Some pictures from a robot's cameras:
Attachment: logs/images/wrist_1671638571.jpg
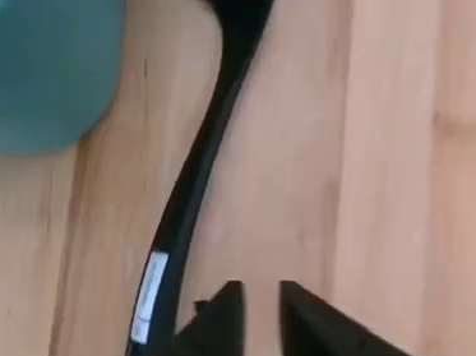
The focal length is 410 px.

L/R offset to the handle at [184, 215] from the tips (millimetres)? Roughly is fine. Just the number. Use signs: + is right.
-30

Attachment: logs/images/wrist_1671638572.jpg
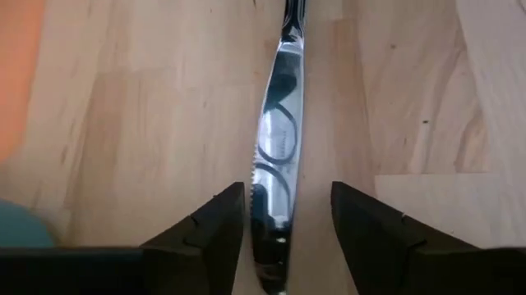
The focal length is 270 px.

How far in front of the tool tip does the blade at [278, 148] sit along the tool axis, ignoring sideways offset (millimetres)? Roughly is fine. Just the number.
10

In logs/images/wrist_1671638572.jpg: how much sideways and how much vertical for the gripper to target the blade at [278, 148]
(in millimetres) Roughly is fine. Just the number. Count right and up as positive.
-5, 17

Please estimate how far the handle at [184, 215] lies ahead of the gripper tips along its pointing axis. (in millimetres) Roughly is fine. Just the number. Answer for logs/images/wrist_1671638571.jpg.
91

